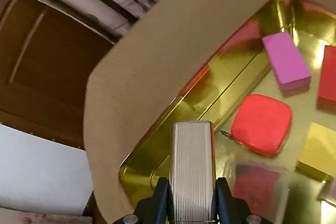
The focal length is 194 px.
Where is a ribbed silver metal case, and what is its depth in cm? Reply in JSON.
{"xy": [192, 177], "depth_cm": 10.7}
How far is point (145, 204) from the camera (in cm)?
8.7
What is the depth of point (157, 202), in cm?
8.9
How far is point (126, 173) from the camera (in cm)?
20.1
